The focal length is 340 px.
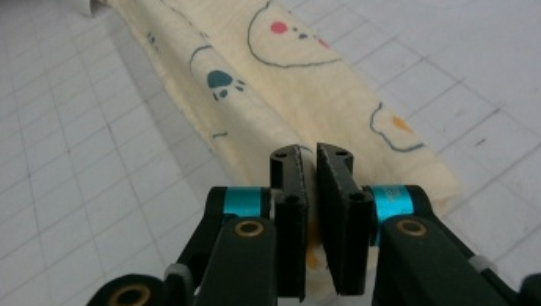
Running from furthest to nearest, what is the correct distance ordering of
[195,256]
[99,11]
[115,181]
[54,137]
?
1. [99,11]
2. [54,137]
3. [115,181]
4. [195,256]

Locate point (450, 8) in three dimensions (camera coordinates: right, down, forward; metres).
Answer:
(0.088, -0.070, 0.166)

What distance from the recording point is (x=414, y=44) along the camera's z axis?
0.16 metres

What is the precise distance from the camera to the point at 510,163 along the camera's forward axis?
12.0cm

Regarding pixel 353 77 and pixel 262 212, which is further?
pixel 353 77

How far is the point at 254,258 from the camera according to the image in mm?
60

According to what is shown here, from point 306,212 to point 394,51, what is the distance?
4.58 inches

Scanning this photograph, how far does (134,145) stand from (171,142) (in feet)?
0.07

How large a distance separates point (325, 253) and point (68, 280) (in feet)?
0.37

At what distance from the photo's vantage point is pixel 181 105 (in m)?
0.18

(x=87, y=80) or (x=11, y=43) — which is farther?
(x=11, y=43)

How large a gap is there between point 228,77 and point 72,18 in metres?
0.19

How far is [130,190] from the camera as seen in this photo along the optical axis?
0.15 meters

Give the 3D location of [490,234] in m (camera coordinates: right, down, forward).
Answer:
(0.072, 0.027, 0.110)

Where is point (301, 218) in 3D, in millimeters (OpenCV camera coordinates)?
(7, 15, 75)

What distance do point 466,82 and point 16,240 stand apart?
21.3 cm

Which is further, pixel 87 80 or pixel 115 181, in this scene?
pixel 87 80

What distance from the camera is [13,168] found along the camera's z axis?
18.4 cm

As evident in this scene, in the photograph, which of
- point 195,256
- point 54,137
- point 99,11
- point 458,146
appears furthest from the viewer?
point 99,11

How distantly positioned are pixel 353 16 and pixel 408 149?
101 mm

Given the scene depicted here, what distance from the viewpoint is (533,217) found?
0.11 meters

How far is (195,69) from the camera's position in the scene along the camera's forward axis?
0.16 metres

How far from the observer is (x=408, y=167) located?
105mm
